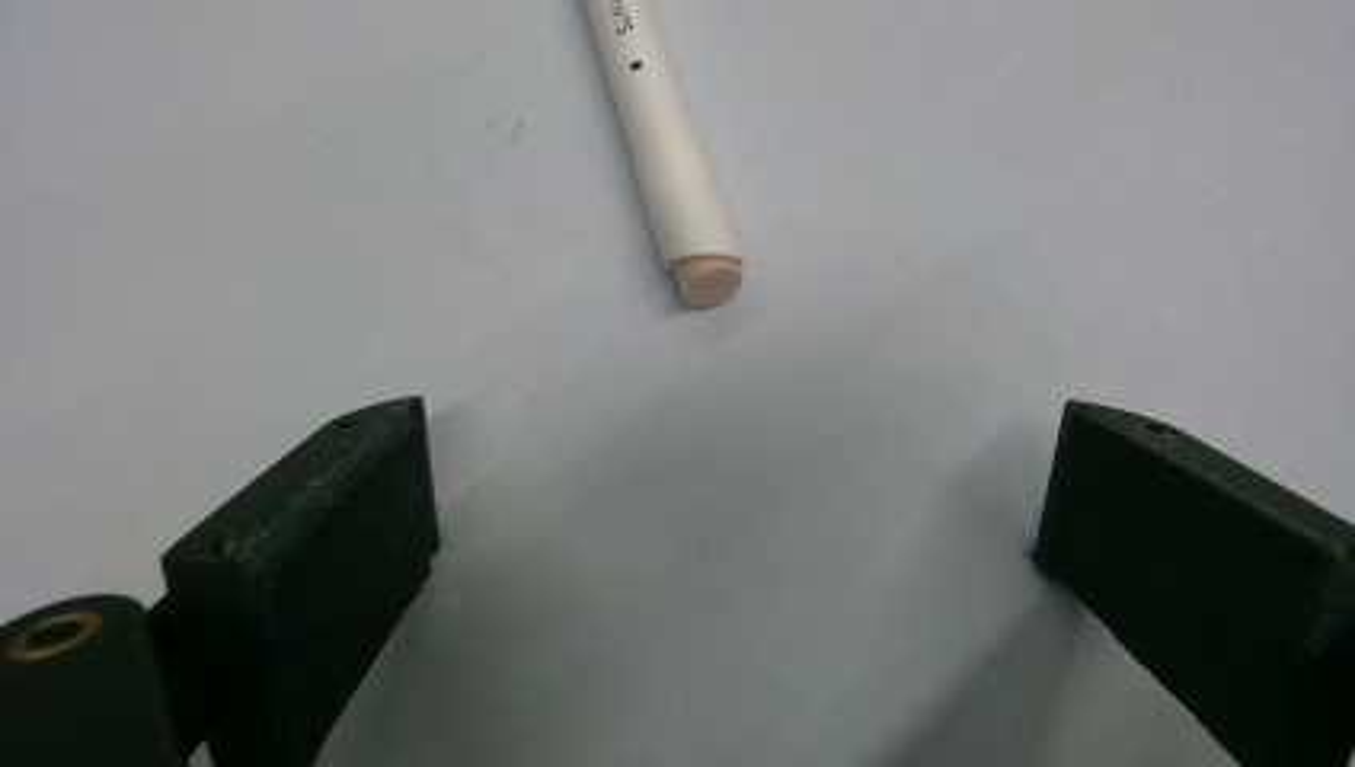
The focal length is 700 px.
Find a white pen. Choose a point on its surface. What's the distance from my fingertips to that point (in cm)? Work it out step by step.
Where the fingertips would meet: at (736, 429), depth ≈ 11.4 cm
White pen: at (688, 218), depth ≈ 11.3 cm
Ahead = object depth - fingertip depth = 11.3 - 11.4 = -0.1 cm
Right of the fingertips ≈ -0.8 cm
Down from the fingertips ≈ -3.4 cm
Straight-line distance = √(ahead² + right² + down²) = √((-0.1)² + (-0.8)² + (-3.4)²) = 3.5 cm
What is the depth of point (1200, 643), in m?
0.07
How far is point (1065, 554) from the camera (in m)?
0.09
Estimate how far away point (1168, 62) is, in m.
0.15
